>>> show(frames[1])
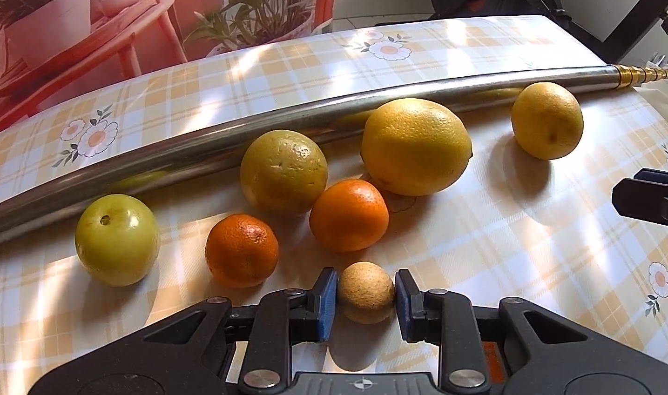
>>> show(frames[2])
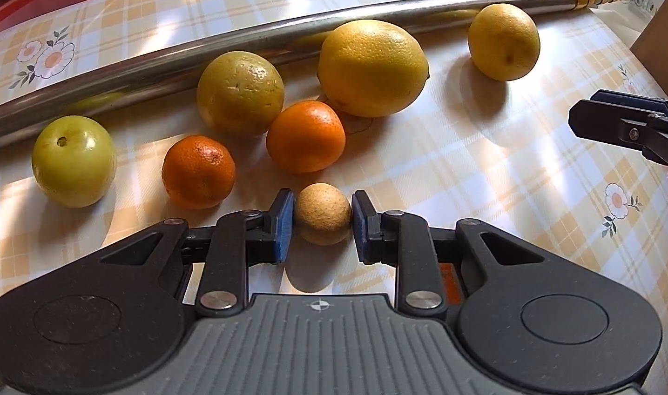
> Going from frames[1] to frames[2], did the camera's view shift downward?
yes
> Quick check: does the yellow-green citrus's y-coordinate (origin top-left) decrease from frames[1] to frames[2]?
yes
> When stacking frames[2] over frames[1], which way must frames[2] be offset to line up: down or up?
down
